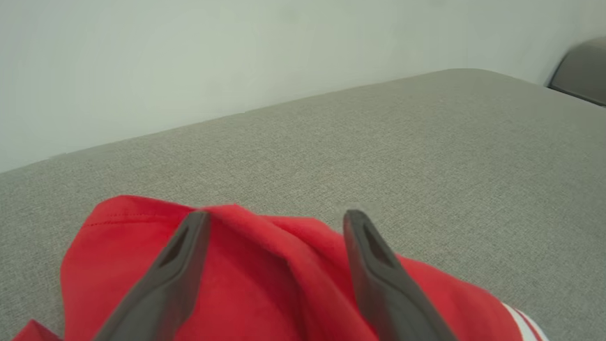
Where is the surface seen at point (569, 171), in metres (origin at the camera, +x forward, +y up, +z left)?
(0.365, -0.001, -0.280)

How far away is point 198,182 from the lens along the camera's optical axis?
26.3cm

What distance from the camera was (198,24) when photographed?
39.0cm

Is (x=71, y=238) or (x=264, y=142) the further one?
(x=264, y=142)

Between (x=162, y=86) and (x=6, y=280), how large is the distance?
0.273m

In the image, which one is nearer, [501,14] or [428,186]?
[428,186]

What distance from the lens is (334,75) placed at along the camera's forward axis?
0.533m

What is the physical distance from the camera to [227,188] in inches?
10.20

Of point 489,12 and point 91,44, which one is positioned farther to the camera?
point 489,12

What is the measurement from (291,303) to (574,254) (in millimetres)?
242

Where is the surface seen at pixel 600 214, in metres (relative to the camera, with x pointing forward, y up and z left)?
(0.310, -0.040, -0.271)

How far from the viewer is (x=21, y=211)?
220 millimetres

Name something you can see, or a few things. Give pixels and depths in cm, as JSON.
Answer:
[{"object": "red garment", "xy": [261, 339], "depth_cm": 14.0}, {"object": "seat", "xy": [435, 143], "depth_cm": 38.5}]

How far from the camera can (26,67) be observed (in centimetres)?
31.8

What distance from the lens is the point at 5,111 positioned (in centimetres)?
32.3

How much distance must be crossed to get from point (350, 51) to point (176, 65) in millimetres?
255

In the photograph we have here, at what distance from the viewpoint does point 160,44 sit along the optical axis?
378 millimetres

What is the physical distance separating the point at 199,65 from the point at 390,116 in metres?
0.236
